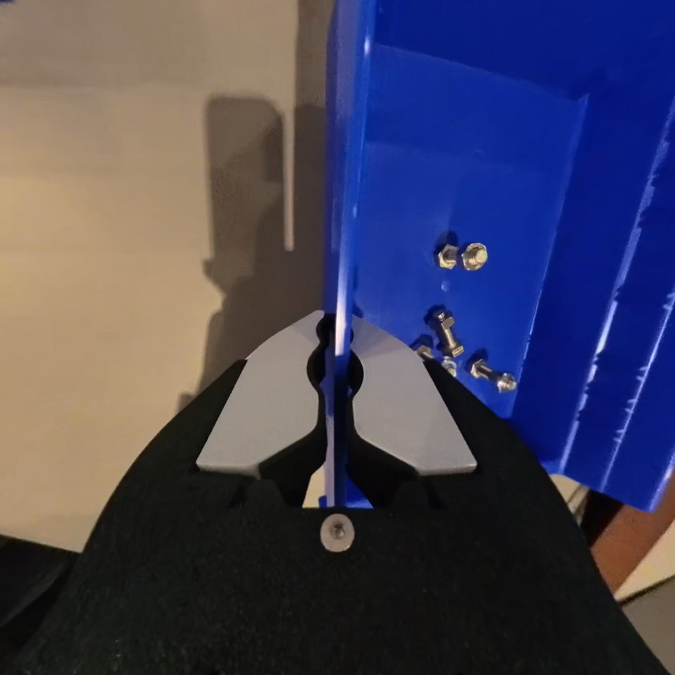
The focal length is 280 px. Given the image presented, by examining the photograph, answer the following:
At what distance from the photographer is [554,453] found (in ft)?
0.672

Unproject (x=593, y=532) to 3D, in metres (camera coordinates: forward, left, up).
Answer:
(0.300, -0.271, -0.206)

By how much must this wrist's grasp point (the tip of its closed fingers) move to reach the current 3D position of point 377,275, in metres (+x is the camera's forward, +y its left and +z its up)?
(0.041, -0.026, 0.030)

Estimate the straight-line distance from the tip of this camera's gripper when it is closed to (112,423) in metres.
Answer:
0.194

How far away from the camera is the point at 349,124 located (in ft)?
0.263

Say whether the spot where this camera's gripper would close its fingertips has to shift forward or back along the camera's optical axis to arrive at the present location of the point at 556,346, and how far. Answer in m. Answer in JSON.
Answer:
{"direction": "forward", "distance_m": 0.065}

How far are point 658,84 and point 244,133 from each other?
0.234 m

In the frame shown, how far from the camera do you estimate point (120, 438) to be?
0.214 m

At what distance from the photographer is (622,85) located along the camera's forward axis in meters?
0.163

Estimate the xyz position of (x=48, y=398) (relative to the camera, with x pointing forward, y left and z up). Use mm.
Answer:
(198, 202, -42)

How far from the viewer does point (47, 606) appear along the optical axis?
1.008 ft

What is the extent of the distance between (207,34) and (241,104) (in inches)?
1.51

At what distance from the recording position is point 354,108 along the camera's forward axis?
7.7 centimetres

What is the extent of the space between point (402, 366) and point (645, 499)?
7.79 inches

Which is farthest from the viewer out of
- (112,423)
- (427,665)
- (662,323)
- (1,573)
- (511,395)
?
(1,573)

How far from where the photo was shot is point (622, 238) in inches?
6.98

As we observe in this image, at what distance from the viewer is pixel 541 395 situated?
21.5 cm

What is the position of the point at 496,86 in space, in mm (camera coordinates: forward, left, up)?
(163, -91, 144)

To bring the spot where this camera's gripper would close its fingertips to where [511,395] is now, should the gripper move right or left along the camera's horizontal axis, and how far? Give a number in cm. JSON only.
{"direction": "right", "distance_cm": 14.4}

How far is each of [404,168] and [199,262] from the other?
5.75 inches

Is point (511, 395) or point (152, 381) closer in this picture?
point (152, 381)

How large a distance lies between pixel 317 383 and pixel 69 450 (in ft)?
0.743

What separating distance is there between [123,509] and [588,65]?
0.906 ft

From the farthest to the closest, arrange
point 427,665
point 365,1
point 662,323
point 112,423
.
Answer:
point 112,423
point 662,323
point 365,1
point 427,665

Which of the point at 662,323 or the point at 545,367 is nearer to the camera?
the point at 662,323

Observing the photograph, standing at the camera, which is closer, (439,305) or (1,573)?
(439,305)

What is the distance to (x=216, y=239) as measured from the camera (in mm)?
195
